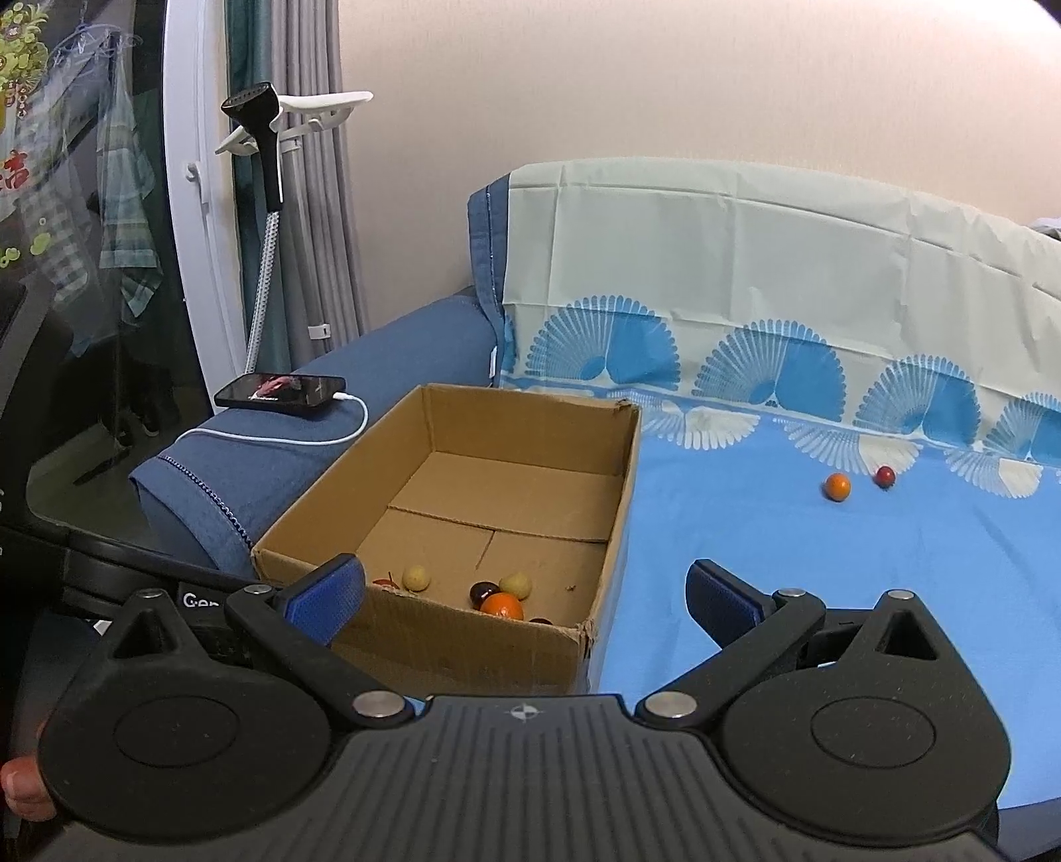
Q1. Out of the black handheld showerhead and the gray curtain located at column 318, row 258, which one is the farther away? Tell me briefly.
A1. The gray curtain is the more distant one.

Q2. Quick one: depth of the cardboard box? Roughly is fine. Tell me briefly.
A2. Maybe 61 centimetres.

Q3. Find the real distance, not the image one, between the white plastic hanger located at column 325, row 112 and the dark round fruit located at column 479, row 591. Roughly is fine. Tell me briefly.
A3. roughly 83 centimetres

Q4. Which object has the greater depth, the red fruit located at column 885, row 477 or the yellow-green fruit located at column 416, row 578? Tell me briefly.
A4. The red fruit is further away.

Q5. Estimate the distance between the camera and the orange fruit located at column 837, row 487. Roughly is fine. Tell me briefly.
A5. 57 centimetres, roughly.

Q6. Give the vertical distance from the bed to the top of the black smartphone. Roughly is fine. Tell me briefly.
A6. Its top is 19 centimetres up.

